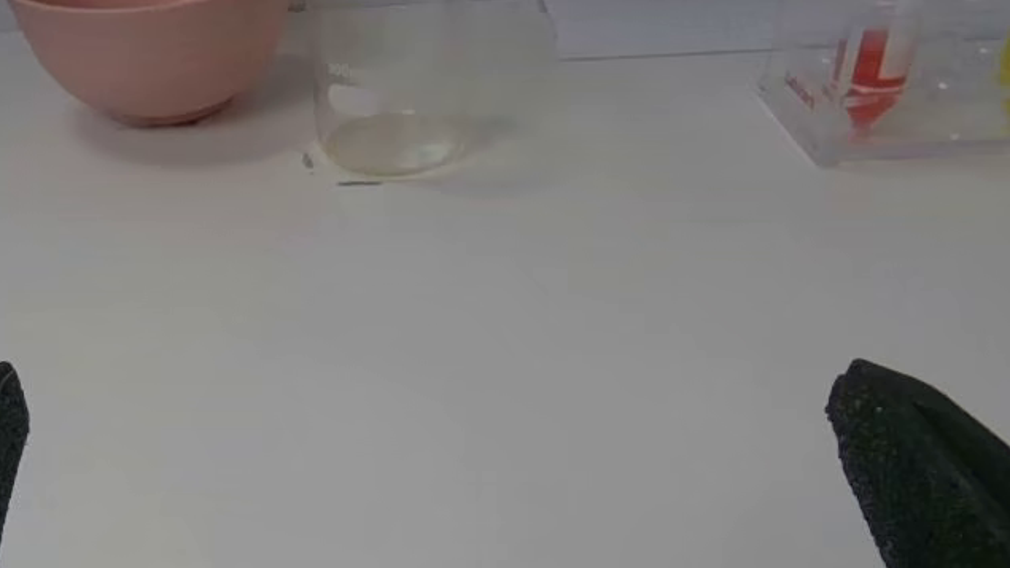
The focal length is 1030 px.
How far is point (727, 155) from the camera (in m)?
0.475
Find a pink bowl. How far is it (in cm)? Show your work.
Position in the image: (142, 48)
Edge pixels: (18, 24), (282, 24)
Size in the image = 282 − 18 = 264 px
Real size ≈ 12.8 cm
Distance from the camera = focal length × real size ÷ size in the image = 1030 × 12.8 ÷ 264 = 49.9 cm
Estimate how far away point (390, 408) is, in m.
0.360
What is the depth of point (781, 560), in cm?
29.9
